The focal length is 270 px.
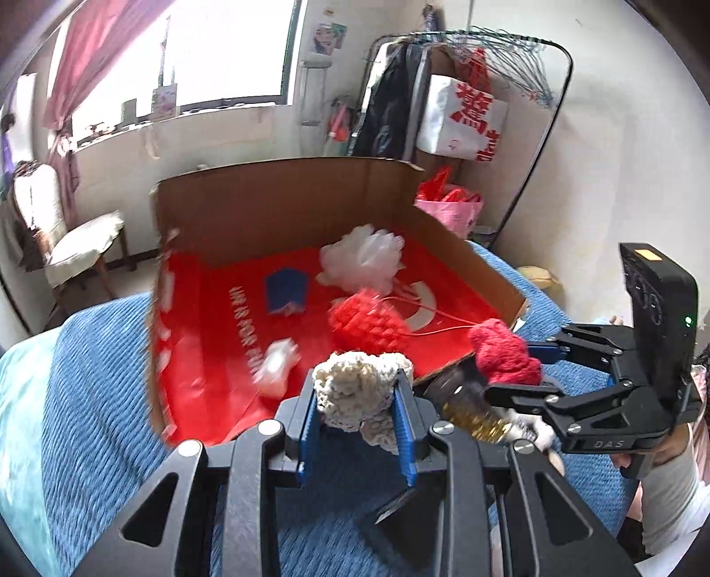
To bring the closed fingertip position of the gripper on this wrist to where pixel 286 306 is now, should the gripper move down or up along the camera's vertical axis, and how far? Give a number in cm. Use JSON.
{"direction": "up", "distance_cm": 3.7}

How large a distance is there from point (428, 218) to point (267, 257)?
0.238m

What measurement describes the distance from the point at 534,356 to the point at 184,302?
0.333 meters

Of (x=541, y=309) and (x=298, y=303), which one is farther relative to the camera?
(x=541, y=309)

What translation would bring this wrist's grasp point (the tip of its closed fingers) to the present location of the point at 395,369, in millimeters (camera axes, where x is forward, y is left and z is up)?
(-18, -17, 9)

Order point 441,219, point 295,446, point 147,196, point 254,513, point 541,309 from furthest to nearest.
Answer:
point 147,196 > point 441,219 > point 541,309 > point 295,446 > point 254,513

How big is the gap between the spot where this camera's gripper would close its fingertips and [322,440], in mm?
99

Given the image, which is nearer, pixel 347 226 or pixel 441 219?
pixel 347 226

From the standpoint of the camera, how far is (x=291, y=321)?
284mm

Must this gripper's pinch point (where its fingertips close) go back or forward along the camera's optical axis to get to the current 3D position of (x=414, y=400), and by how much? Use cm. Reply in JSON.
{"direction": "back", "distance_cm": 3.5}

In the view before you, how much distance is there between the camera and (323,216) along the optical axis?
1.211ft

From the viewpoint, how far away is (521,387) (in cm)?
14.7

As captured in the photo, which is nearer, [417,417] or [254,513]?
[254,513]

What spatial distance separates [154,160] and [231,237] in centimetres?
153.2

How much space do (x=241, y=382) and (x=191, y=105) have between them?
1.776 metres

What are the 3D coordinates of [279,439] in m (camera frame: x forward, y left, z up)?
(0.075, 0.023, -0.040)

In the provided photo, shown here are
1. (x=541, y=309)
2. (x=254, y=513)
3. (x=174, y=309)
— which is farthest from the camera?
(x=541, y=309)

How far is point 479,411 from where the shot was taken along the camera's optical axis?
0.196m

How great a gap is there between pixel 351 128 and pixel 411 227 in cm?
146.4

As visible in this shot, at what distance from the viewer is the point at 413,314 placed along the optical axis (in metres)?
0.319

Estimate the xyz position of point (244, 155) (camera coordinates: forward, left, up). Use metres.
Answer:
(1.398, 0.691, 0.954)

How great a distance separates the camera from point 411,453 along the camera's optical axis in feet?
0.236

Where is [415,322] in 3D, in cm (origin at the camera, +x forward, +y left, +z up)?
(31.0, -6.8, -1.5)

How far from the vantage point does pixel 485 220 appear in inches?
42.54

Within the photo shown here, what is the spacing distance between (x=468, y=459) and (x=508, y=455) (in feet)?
0.051

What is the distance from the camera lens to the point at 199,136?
1.182m

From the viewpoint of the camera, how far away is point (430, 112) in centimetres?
77.9
